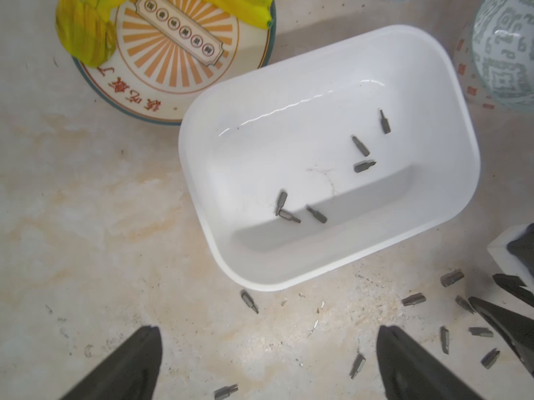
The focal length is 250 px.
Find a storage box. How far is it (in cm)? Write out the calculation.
Location: (331, 265)
Edges: (194, 207), (467, 107)
Size in pixels = √((467 − 194)² + (207 − 107)²) = 291 px
Physical size ≈ 23.8 cm
Depth = focal length × physical size / size in pixels = 250 × 23.8 / 291 = 20.4 cm
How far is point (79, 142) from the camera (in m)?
0.25
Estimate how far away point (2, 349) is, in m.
0.24
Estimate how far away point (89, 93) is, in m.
0.25
